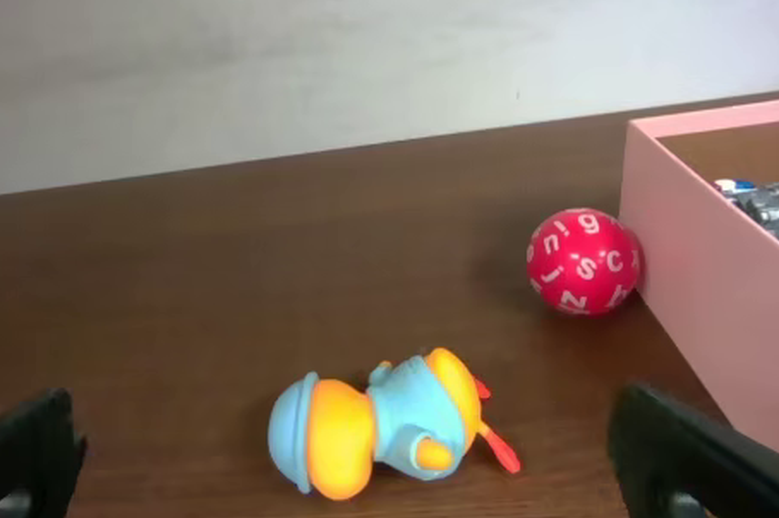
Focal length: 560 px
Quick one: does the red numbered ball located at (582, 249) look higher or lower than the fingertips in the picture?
Higher
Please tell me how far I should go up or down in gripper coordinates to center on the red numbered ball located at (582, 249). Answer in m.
Down: 0.084 m
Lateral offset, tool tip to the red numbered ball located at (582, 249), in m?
Right: 0.133 m
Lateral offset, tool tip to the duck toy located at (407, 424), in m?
Right: 0.026 m
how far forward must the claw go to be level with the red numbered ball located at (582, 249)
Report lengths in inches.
8.2 in
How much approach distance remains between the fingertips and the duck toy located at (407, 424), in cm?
11.2 cm
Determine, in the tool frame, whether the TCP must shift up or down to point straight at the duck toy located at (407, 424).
Down
